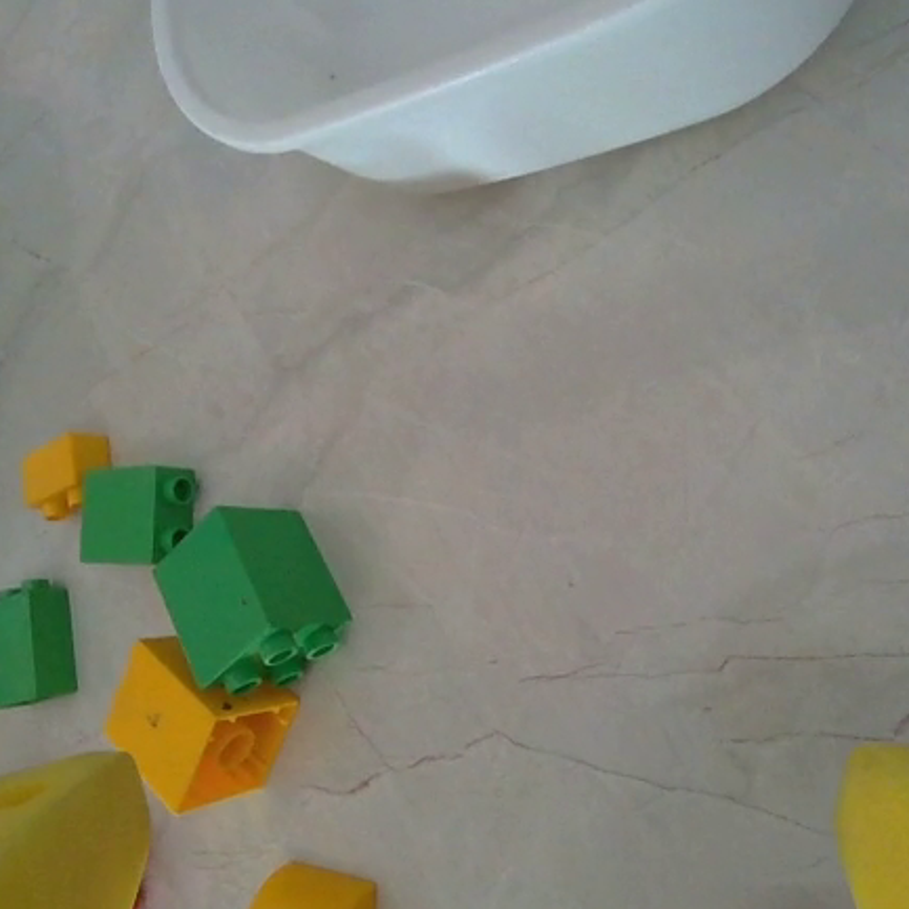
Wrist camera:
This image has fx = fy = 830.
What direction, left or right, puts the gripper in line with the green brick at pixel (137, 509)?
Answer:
left
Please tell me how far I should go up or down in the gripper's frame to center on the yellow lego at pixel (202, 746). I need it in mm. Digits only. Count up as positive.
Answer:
-85
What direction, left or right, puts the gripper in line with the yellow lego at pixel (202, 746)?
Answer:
left
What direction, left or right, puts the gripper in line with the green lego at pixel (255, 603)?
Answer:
left
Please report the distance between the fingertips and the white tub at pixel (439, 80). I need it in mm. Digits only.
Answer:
122
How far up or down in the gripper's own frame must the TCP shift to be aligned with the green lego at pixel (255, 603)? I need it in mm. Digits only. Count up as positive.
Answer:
-47
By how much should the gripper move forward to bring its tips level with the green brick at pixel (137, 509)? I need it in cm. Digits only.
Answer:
16.2
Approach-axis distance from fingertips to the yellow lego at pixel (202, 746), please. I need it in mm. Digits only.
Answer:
94
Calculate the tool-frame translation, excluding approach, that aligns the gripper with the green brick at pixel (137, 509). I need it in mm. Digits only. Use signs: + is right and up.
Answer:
(-110, -51)
